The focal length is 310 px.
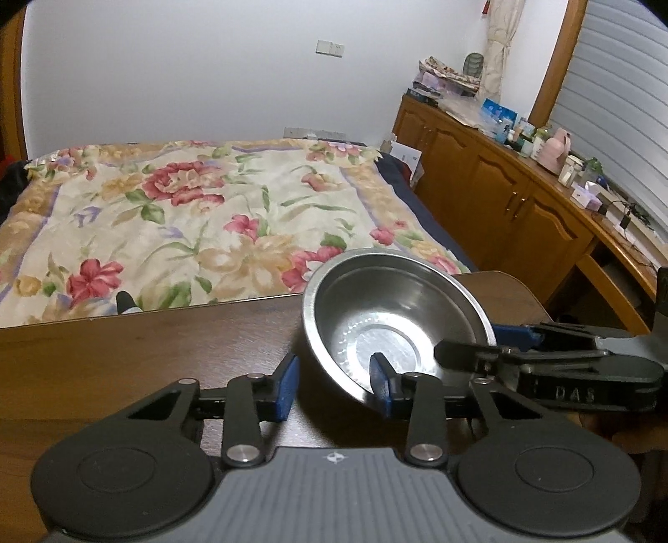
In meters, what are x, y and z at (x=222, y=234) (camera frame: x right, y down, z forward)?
(-0.272, -0.129, 0.686)

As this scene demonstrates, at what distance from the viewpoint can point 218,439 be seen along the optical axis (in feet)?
0.484

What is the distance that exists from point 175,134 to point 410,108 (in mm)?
1501

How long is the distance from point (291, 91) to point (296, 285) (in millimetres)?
1533

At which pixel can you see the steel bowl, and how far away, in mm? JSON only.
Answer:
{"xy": [392, 317], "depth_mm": 220}

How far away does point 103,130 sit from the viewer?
4.107 feet

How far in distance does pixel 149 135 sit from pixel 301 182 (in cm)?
125.8

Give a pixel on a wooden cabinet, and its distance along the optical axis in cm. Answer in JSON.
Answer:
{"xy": [501, 196], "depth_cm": 126.7}

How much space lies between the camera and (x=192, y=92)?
1.364 meters

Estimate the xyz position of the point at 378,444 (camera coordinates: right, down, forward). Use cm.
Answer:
(2.4, 9.3, 17.0)

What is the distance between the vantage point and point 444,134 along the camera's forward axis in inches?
60.78

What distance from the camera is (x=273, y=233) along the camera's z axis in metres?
0.744

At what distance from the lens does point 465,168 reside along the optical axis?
1449 millimetres

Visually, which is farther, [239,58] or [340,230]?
[239,58]

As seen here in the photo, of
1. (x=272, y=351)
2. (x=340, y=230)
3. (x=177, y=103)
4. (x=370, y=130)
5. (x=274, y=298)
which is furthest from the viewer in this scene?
(x=370, y=130)

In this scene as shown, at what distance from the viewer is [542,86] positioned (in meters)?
1.201

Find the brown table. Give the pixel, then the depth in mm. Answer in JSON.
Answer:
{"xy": [124, 355], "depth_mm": 164}

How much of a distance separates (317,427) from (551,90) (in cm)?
199.4

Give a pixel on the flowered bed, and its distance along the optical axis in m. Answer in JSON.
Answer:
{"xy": [200, 208], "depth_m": 0.729}

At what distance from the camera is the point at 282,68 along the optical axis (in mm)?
1455

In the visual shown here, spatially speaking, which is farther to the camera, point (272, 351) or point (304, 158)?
point (304, 158)
